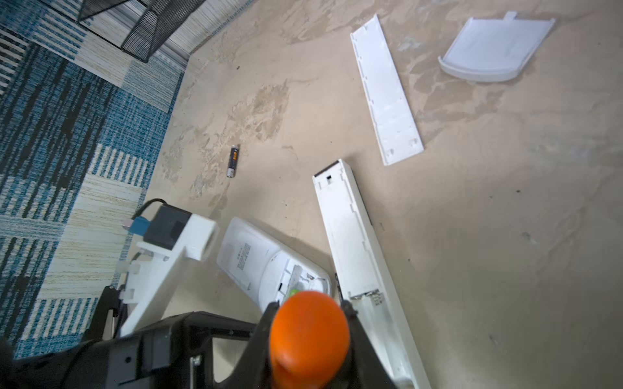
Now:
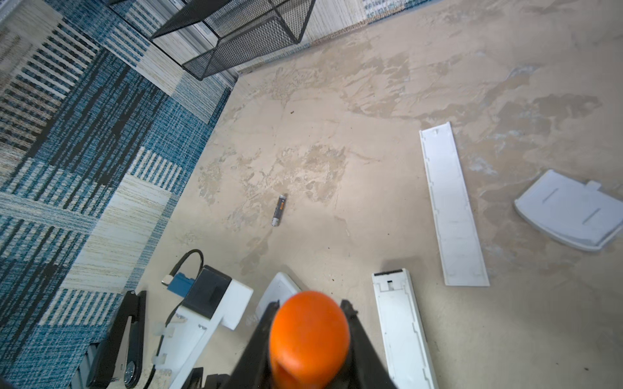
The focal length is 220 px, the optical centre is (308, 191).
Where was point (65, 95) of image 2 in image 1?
[1, 98]
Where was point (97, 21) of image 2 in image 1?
[20, 15]
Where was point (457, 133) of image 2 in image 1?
[384, 22]
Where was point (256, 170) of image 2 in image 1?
[211, 134]
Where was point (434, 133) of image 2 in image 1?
[364, 30]
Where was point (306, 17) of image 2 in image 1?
out of view
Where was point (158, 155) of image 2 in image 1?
[118, 150]
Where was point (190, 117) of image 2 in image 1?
[147, 107]
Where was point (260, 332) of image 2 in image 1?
on the gripper
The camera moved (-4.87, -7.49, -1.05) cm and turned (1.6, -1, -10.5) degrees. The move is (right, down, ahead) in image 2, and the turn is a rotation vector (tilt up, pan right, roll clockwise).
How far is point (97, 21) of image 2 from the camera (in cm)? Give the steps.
Same point in image 1: (20, 15)
Lens distortion: small, but non-square pixels can throw off triangulation
Estimated depth ≈ 45.8 cm
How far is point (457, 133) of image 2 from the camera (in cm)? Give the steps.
Same point in image 1: (384, 22)
Lens distortion: small, but non-square pixels can throw off triangulation
Estimated depth ≈ 22.4 cm
